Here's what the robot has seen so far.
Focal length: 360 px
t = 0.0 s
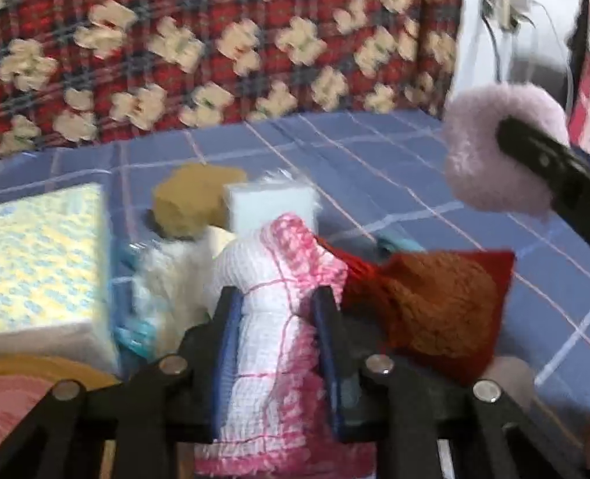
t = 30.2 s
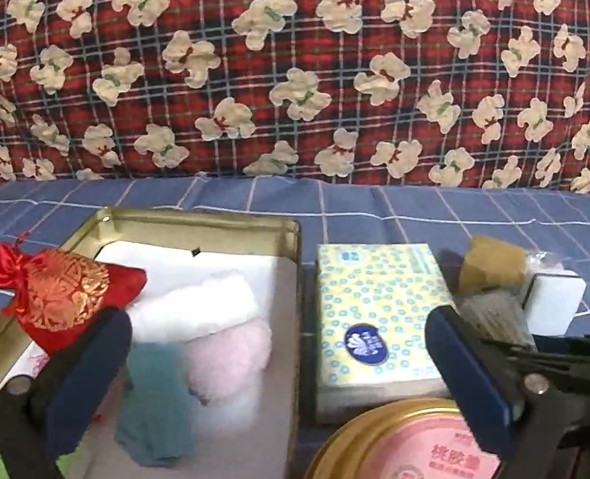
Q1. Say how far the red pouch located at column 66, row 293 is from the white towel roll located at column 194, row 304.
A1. 8 centimetres

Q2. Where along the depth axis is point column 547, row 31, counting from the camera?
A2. 38 centimetres

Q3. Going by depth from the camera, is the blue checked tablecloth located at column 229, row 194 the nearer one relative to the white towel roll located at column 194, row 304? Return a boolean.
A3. false

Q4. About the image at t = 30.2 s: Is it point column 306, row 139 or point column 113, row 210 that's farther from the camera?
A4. point column 306, row 139

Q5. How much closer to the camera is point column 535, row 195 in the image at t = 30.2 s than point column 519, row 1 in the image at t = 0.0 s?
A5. 8 centimetres

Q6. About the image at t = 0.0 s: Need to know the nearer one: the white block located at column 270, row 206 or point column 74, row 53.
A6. the white block located at column 270, row 206

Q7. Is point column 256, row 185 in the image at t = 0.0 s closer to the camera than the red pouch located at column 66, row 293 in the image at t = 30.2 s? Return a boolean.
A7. false

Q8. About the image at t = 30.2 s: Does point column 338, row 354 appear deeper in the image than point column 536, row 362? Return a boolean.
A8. true

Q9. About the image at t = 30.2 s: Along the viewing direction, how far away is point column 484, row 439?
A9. 7 centimetres

